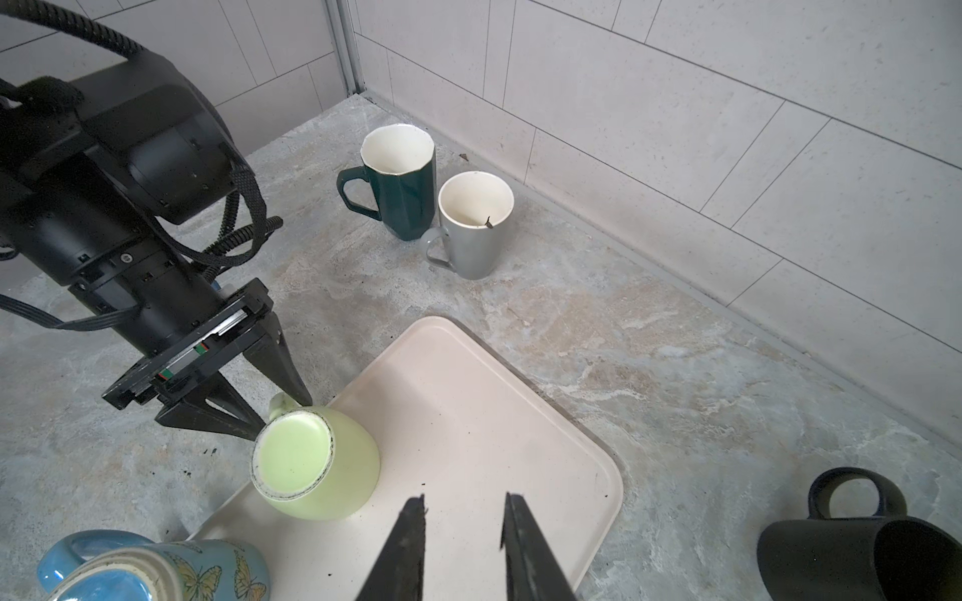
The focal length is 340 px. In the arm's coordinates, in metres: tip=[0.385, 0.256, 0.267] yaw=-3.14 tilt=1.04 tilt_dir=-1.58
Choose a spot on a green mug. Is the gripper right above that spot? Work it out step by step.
Green mug: at (317, 464)
Where the gripper would land: (455, 544)
Error right in the picture ≈ -0.097 m
Error up in the picture ≈ 0.042 m
Picture right, in the arm's axes = (cos(yaw), sin(yaw)) = (cos(-3.14), sin(-3.14)) = (-1.000, -0.002)
Picture up, in the arm's axes = (-sin(yaw), cos(yaw)) = (0.002, -1.000)
Move = error right × picture right + error up × picture up = -0.097 × (-1.000, -0.002) + 0.042 × (0.002, -1.000) = (0.097, -0.042) m
Target = tip + move = (0.385, 0.256) + (0.097, -0.042) = (0.482, 0.214) m
Length of the move = √(0.097² + (-0.042)²) = 0.106 m
Lined up (within 0.02 m)? 0.106 ≥ 0.02, so no
